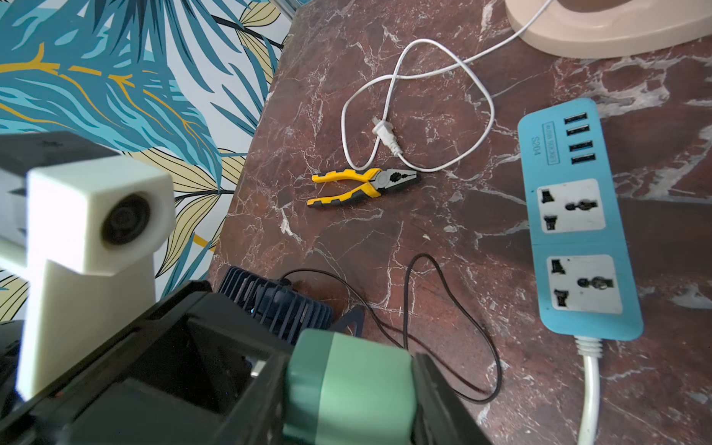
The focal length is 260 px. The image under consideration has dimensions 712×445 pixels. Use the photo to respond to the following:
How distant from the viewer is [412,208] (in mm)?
298

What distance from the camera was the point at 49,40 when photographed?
15.02 inches

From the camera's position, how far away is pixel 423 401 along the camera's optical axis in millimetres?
80

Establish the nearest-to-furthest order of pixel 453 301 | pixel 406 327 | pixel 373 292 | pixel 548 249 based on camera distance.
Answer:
pixel 548 249, pixel 453 301, pixel 406 327, pixel 373 292

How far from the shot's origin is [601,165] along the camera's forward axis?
183 mm

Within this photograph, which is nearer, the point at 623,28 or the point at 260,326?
the point at 260,326

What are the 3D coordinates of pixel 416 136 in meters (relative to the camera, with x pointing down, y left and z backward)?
(-0.099, -0.073, -0.317)

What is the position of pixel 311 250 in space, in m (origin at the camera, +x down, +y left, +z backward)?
(0.039, 0.067, -0.383)

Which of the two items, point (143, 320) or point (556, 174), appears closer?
point (143, 320)

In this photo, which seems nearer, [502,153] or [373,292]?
[502,153]

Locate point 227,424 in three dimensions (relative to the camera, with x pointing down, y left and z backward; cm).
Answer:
(4.6, 3.1, -6.2)

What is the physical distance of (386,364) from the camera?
0.308 feet

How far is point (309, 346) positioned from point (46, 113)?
59.9 cm

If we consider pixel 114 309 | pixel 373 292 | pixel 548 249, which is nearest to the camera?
pixel 114 309

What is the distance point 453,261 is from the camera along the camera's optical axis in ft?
0.85

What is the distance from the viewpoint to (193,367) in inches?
5.04

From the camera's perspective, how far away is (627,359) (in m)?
0.18

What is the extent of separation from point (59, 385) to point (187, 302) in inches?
1.95

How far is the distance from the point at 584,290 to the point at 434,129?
202mm

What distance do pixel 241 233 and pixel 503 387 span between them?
481 millimetres

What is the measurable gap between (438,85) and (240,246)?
0.43m

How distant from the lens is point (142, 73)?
1.537 ft

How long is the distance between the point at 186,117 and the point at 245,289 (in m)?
0.47
